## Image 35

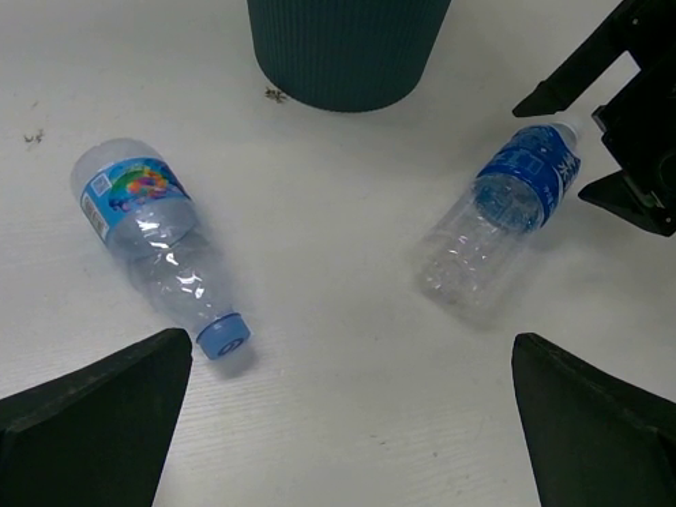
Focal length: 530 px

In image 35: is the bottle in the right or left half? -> left
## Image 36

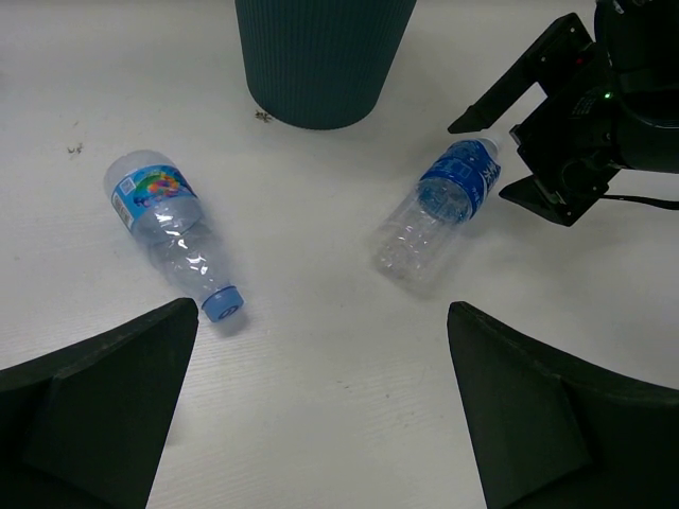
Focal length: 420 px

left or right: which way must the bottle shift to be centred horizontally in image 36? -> right
